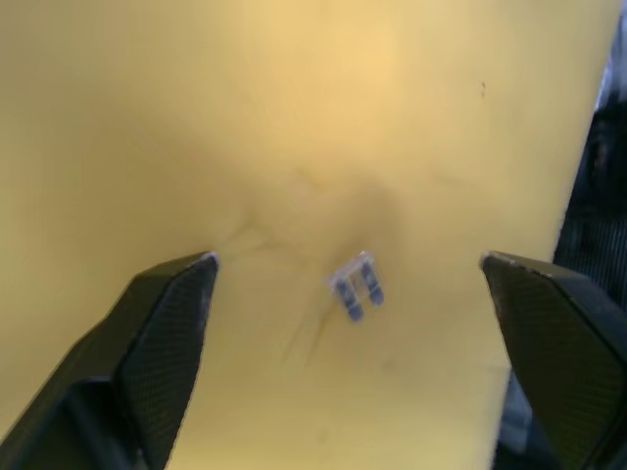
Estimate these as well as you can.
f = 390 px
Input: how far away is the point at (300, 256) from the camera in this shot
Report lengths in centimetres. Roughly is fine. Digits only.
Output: 11
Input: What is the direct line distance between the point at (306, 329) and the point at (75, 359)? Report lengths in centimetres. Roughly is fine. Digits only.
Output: 7
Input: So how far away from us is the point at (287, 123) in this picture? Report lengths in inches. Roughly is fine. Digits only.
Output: 4
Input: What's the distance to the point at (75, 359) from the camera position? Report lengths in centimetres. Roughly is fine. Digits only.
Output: 6
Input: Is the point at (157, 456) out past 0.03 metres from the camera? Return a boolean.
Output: True
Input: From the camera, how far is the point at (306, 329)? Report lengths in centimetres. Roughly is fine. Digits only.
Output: 12
